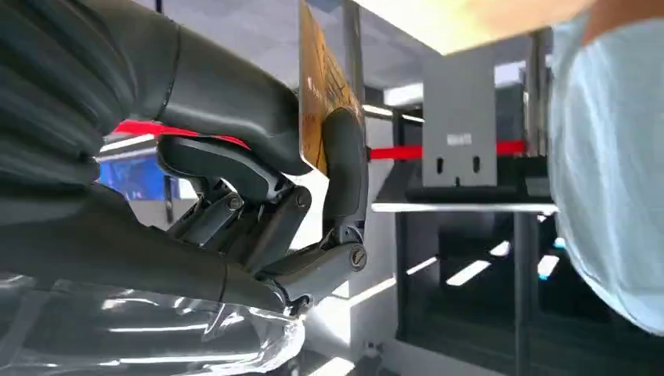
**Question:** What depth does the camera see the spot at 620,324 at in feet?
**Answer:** 8.3 ft.

